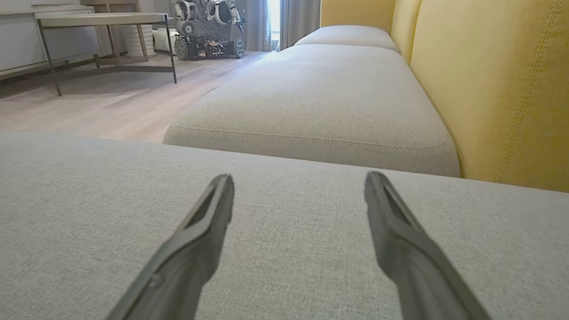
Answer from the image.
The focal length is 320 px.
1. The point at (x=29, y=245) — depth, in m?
About 0.246 m.
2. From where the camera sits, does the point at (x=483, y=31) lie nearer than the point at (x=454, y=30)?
yes
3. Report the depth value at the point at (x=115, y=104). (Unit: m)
Somewhere near 1.871 m.
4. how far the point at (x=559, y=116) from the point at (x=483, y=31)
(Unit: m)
Somewhere around 0.210 m.
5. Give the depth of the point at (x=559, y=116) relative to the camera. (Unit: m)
Maybe 0.407 m.
